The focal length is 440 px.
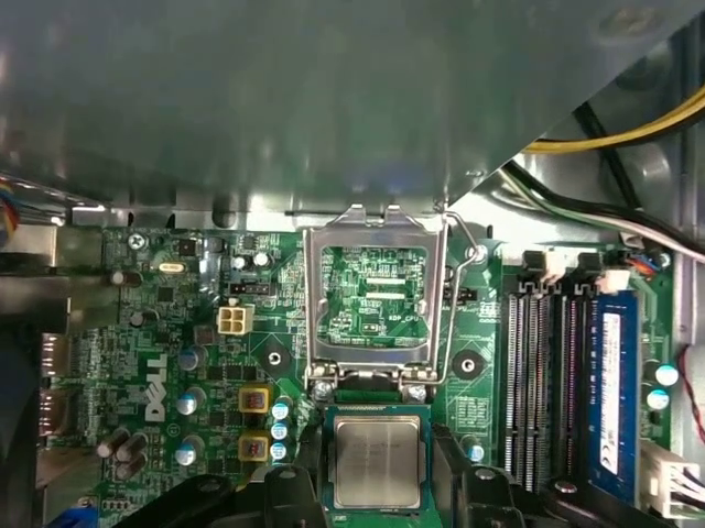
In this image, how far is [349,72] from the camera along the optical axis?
0.06 meters

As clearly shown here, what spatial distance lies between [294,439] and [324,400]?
2.0cm

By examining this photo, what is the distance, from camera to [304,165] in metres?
0.10

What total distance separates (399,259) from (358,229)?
0.103ft

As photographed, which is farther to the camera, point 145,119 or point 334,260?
point 334,260

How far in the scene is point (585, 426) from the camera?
161mm

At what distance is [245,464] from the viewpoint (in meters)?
0.17

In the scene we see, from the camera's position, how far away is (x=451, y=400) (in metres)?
0.17

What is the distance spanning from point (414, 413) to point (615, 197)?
12.3cm

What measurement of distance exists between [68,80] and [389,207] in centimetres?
9.7

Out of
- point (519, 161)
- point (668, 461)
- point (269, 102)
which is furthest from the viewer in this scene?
point (519, 161)

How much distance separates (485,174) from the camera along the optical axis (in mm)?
106

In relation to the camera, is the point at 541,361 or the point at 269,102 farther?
the point at 541,361

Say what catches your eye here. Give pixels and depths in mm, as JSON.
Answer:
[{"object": "green board", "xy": [166, 331], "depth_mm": 171}, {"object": "cpu", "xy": [377, 463], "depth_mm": 150}]

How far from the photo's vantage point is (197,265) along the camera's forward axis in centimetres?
17.2

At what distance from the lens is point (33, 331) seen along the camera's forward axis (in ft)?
0.38

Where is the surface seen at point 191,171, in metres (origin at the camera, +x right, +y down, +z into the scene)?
(-0.042, -0.026, 0.113)

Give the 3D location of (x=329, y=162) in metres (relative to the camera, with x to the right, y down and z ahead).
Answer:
(-0.005, -0.024, 0.099)
